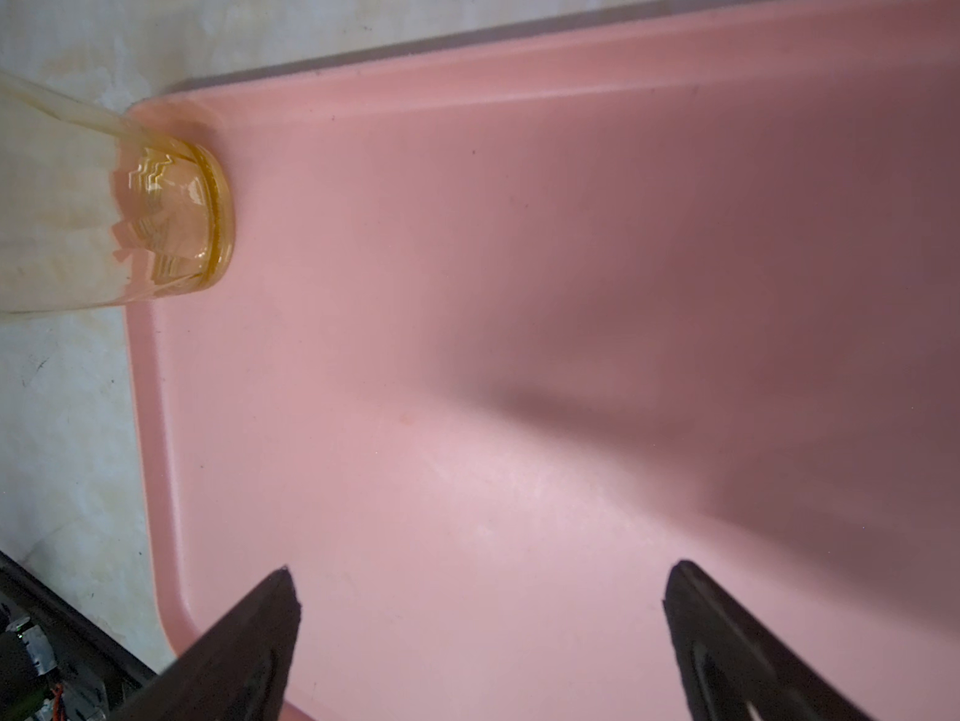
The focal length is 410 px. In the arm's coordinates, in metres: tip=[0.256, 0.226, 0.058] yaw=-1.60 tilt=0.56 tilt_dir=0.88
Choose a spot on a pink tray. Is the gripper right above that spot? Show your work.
Pink tray: at (652, 293)
Where the gripper would land: (538, 501)
Gap right in the picture: about 0.031 m
Gap up in the picture: about 0.062 m
Picture right, in the arm's axes = (cos(yaw), sin(yaw)) = (cos(-1.60), sin(-1.60)) = (-0.029, -1.000)
Picture up, in the arm's axes = (-sin(yaw), cos(yaw)) = (1.000, -0.029)
Move = gap right * picture right + gap up * picture up = 0.031 * (-0.029, -1.000) + 0.062 * (1.000, -0.029) = (0.061, -0.033) m
New position = tip + move = (0.256, 0.226) + (0.061, -0.033) = (0.317, 0.193) m
Length of the move = sqrt(0.061^2 + (-0.033)^2) = 0.069 m
Lined up (within 0.02 m)? 0.069 >= 0.02, so no
